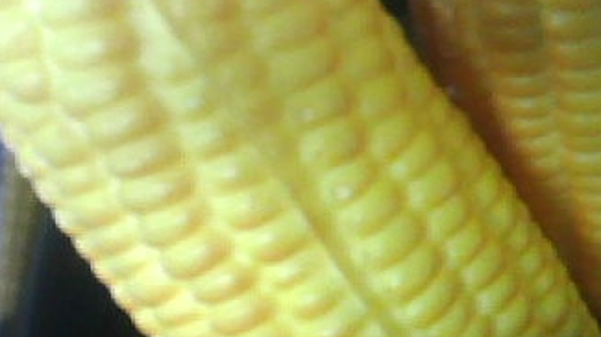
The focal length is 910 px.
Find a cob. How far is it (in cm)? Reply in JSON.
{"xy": [239, 137], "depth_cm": 8.6}
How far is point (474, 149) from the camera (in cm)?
10.3
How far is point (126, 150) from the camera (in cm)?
8.5
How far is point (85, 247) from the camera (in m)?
0.093
